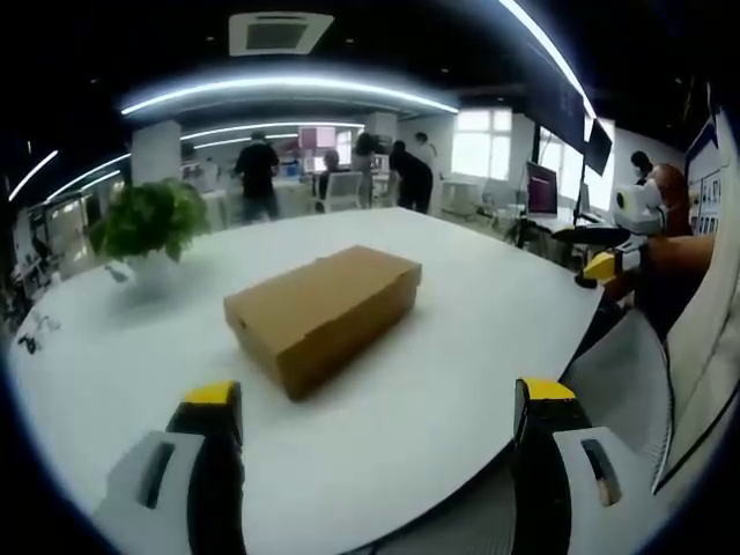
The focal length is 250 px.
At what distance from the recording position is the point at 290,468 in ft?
0.595

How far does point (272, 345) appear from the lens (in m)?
0.232

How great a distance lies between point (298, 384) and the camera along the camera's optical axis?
0.265 metres

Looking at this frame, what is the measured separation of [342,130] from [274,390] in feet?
20.528

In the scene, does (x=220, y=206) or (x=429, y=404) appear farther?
(x=220, y=206)

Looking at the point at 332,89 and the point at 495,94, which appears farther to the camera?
the point at 332,89

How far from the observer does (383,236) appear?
0.882m

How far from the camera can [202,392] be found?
7.4 centimetres

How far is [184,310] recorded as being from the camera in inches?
15.99

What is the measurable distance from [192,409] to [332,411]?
226mm

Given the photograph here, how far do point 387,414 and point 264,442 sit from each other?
0.150 metres

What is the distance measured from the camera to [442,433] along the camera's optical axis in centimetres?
23.1

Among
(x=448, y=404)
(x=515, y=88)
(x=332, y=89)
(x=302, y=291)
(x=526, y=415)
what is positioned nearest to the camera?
(x=526, y=415)

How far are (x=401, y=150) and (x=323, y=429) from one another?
3.504 m

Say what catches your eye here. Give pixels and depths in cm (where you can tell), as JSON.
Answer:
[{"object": "white table", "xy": [463, 289], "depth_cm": 54.0}, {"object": "brown cardboard shoe box", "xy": [324, 315], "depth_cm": 28.6}, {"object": "potted green plant", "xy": [145, 226]}]

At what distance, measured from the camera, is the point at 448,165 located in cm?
525.6

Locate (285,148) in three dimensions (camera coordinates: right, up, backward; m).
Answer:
(-2.141, 2.906, -4.748)

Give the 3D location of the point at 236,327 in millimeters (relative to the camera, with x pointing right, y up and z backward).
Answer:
(-201, -73, -298)
